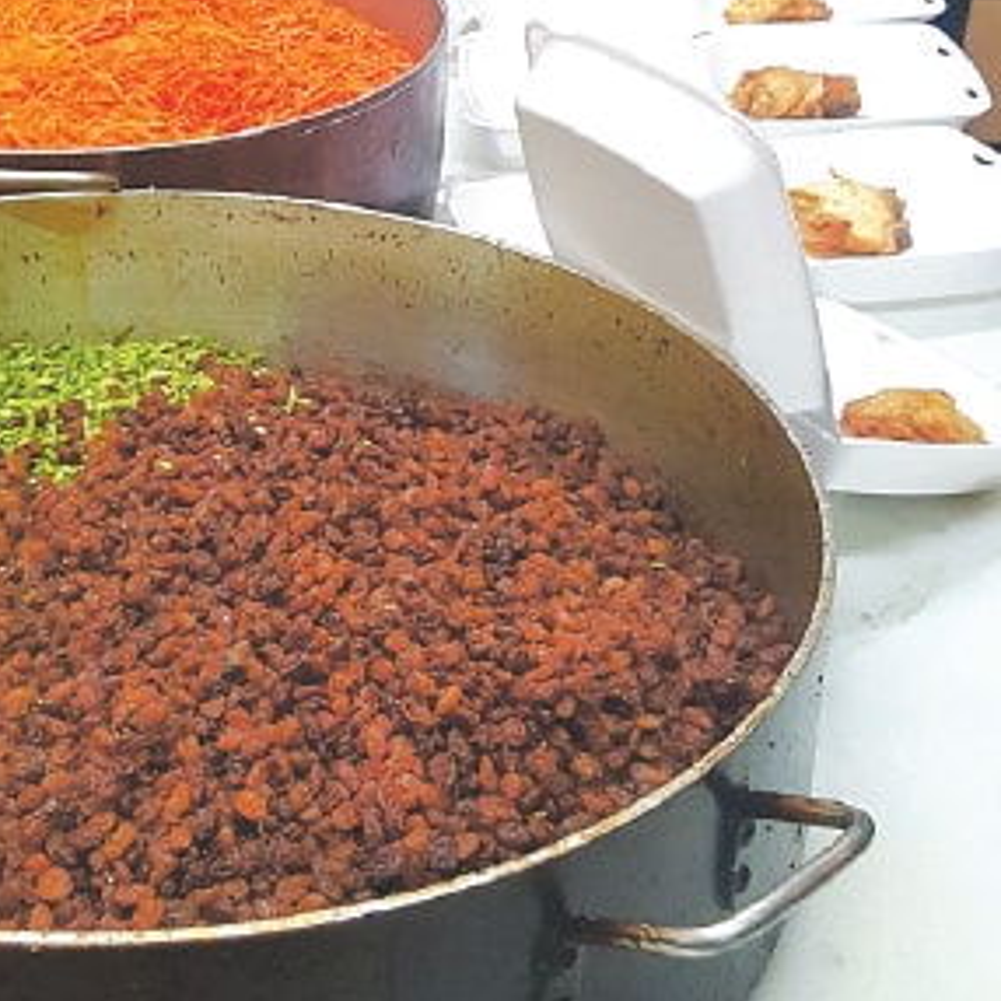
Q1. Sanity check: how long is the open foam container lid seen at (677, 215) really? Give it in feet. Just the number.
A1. 0.8

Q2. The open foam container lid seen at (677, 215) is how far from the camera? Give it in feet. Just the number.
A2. 4.6

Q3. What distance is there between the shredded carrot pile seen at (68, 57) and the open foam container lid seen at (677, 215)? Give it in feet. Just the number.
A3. 1.4

